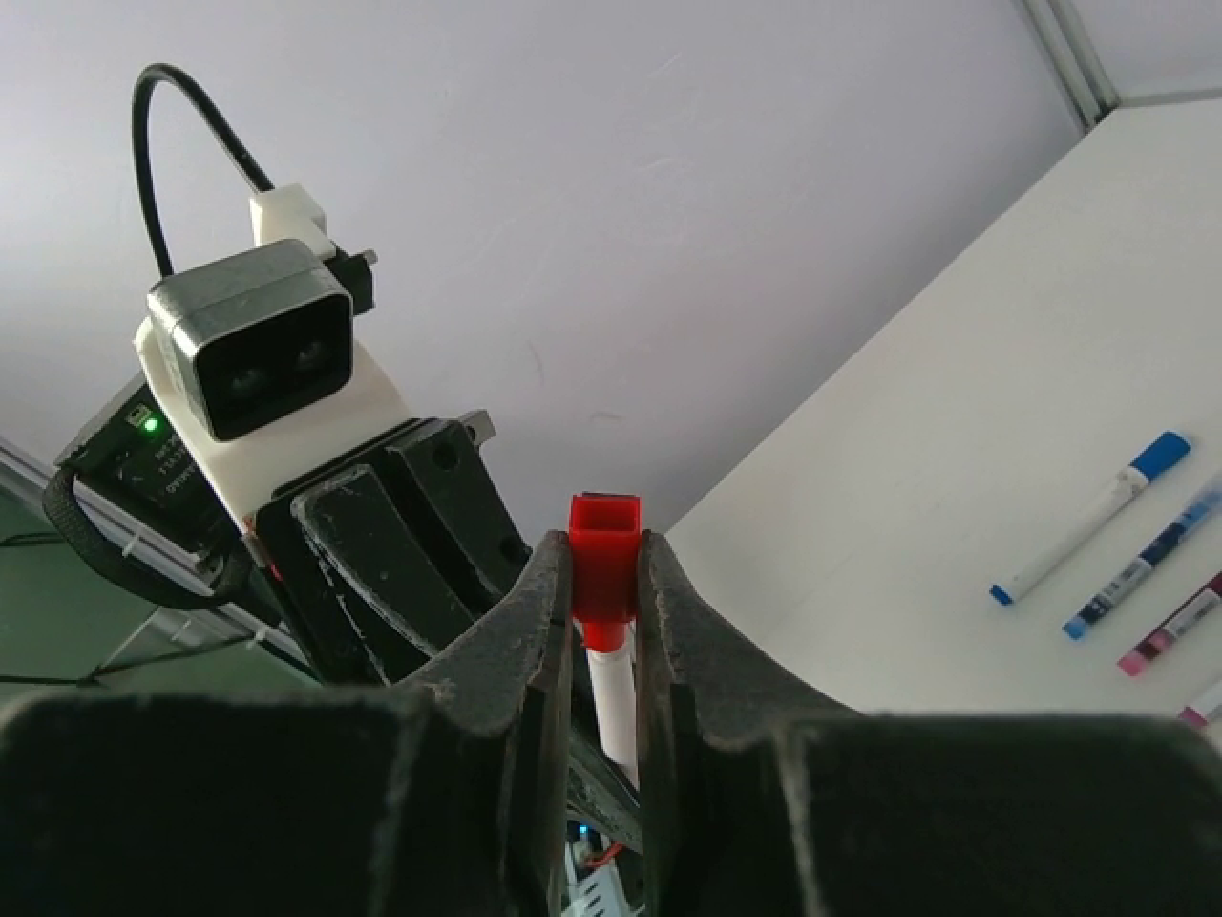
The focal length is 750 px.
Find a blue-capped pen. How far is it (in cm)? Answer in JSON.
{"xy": [1194, 520], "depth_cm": 40.8}
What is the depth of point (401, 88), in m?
0.659
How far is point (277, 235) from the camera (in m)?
0.204
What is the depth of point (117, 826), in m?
0.031
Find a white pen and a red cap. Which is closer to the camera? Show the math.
White pen: at (1159, 457), depth ≈ 44.2 cm
Red cap: at (604, 520), depth ≈ 14.1 cm
Comparison: 14.1 < 44.2
Closer: red cap
